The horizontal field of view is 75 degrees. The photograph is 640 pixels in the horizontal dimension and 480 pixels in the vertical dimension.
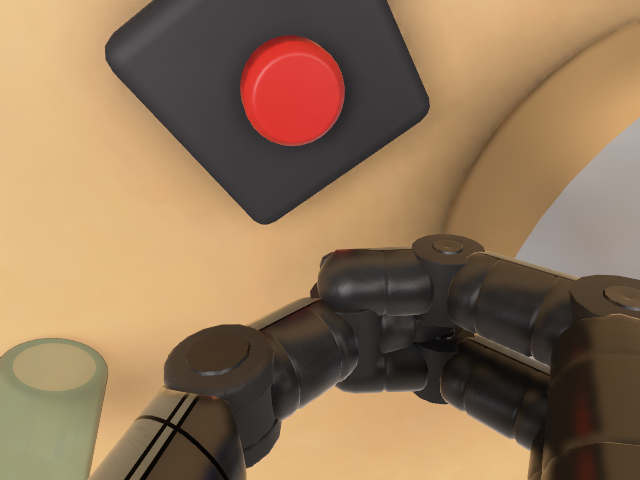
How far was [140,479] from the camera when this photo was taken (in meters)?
0.055

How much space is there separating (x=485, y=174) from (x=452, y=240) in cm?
13.8

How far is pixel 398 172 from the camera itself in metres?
0.223

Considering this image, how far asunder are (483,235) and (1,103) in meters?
0.220

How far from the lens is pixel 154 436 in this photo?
0.061m

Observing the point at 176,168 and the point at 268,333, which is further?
the point at 176,168

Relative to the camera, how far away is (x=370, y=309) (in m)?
0.092

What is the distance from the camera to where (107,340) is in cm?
23.8

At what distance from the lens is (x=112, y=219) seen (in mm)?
197

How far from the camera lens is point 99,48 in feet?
0.516

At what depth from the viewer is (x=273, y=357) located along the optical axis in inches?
3.14

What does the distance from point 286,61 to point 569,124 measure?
134mm

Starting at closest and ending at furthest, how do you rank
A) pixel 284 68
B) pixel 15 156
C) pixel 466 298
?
pixel 466 298 → pixel 284 68 → pixel 15 156

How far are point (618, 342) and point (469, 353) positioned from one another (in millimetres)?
38

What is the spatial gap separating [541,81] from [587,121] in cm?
4.3

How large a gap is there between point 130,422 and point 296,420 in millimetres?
123

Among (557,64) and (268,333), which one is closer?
(268,333)

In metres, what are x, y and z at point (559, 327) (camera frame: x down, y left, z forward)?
(0.015, -0.042, 0.073)

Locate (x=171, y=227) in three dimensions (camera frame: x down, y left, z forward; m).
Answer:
(-0.006, 0.074, 0.208)

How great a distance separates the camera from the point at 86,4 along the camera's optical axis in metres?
0.149

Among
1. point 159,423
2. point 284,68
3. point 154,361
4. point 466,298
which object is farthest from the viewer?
point 154,361

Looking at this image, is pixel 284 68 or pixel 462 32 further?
pixel 462 32

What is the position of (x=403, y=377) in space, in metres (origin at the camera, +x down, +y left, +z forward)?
(0.033, -0.020, 0.099)
